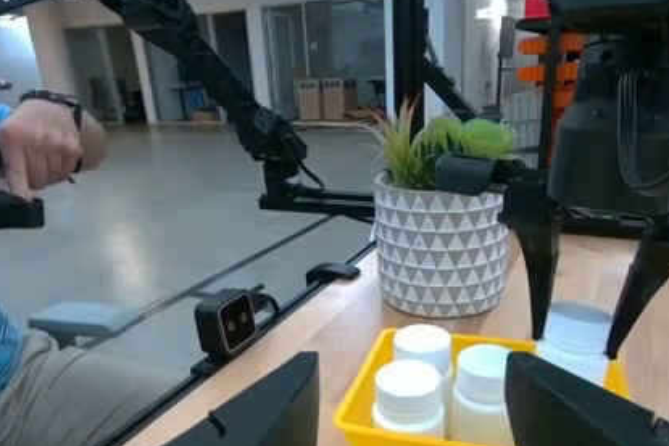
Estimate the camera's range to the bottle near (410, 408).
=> Maybe 10.9 in.
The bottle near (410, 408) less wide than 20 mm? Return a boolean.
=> False
